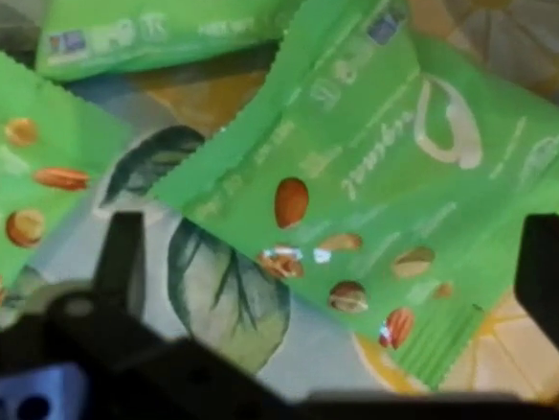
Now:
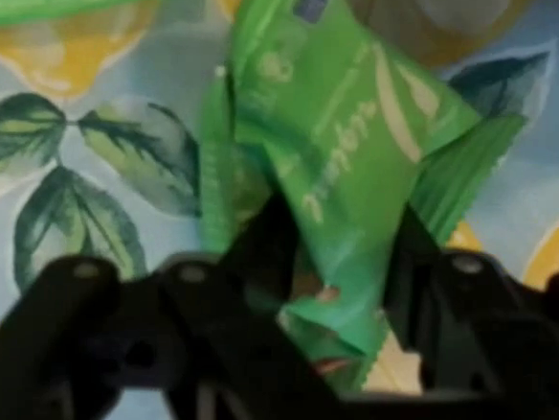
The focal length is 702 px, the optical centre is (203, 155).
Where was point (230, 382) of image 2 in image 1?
on the gripper
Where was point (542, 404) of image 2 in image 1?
on the gripper
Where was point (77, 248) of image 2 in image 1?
[225, 266]
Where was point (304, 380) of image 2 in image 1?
on the gripper
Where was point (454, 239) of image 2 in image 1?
out of view
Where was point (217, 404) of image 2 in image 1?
on the gripper
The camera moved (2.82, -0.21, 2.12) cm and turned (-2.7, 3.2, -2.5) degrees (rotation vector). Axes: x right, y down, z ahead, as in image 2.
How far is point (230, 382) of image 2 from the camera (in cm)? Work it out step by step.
In image 1: it moves with the camera, so can't triangulate
Depth by eye ≈ 9.2 cm
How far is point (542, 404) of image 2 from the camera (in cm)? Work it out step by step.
In image 1: it moves with the camera, so can't triangulate
Depth by eye ≈ 8.6 cm
